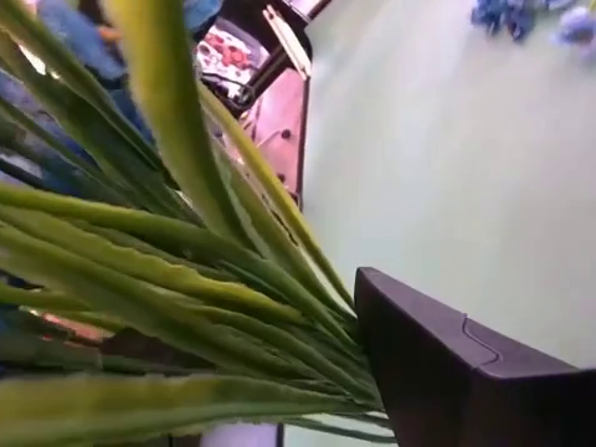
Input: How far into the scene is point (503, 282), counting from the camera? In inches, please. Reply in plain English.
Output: The image puts point (503, 282) at a depth of 10.9 in.
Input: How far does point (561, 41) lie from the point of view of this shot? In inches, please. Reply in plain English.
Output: Point (561, 41) lies at roughly 12.5 in from the camera.
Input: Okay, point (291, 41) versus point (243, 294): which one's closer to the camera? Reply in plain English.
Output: Between point (291, 41) and point (243, 294), the one more in the foreground is point (243, 294).
